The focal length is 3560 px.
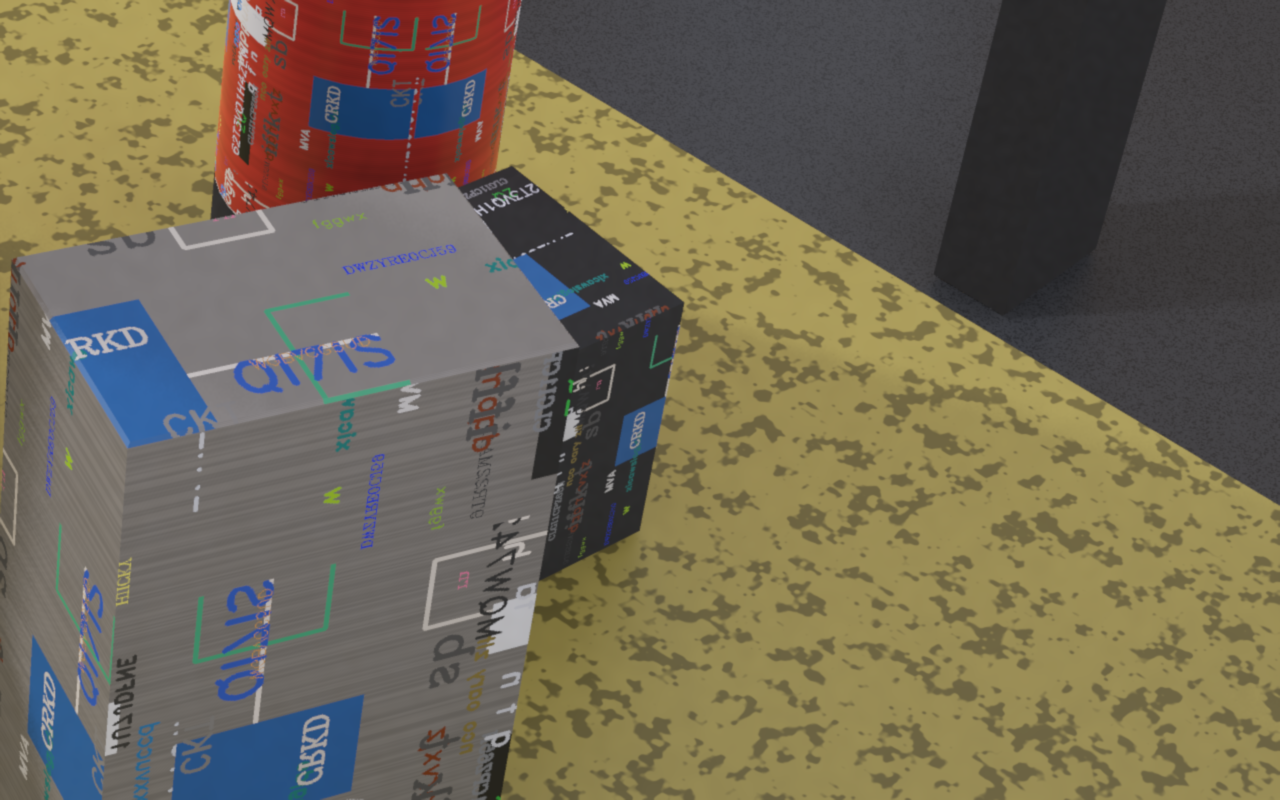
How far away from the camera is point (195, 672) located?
0.719 m

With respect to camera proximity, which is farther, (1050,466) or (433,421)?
(1050,466)

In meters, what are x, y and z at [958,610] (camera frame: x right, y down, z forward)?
(0.084, 0.055, 0.936)

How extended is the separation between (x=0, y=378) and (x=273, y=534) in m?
0.267

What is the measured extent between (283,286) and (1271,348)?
196.5 centimetres

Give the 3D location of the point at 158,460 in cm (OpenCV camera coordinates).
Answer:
(-9.1, 1.1, 67.6)

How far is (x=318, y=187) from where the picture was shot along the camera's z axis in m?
0.932

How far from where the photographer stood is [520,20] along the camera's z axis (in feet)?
9.160

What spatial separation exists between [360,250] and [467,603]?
7.9cm

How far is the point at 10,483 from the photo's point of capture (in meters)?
0.741

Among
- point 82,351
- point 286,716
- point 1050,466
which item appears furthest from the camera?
point 1050,466

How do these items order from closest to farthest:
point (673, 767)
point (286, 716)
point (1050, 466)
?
point (286, 716)
point (673, 767)
point (1050, 466)

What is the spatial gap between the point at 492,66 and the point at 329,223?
20.4 cm

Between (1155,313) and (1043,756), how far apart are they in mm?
1748

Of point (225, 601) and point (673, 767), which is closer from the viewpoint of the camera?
point (225, 601)

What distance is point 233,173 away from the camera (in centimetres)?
94.9

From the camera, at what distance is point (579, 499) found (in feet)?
2.986

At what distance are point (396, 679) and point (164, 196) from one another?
0.308 meters

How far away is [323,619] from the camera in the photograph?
0.728 m

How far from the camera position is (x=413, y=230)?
734mm

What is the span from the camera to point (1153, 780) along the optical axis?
35.31 inches

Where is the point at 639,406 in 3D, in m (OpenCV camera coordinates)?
(0.000, 0.002, 0.905)
